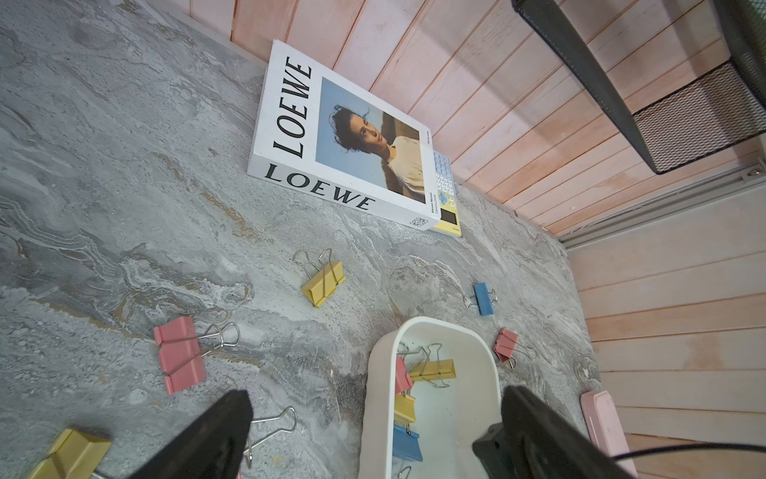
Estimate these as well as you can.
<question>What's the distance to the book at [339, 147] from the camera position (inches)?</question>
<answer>13.3 in.</answer>
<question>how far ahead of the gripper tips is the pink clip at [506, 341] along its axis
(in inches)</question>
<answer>10.3 in.</answer>
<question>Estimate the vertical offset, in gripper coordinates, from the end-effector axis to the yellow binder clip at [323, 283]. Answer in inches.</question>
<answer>Down by 3.1 in.</answer>
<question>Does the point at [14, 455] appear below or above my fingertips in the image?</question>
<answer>Below.</answer>
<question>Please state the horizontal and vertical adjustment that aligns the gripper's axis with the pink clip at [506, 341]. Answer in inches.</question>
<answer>Right by 8.4 in and down by 9.5 in.</answer>
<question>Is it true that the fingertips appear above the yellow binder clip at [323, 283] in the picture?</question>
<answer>No.</answer>
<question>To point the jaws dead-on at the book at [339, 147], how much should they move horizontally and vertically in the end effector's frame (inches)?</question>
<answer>Left by 1.8 in and up by 1.5 in.</answer>
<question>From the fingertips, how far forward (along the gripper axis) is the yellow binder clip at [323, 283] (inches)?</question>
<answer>7.2 in.</answer>
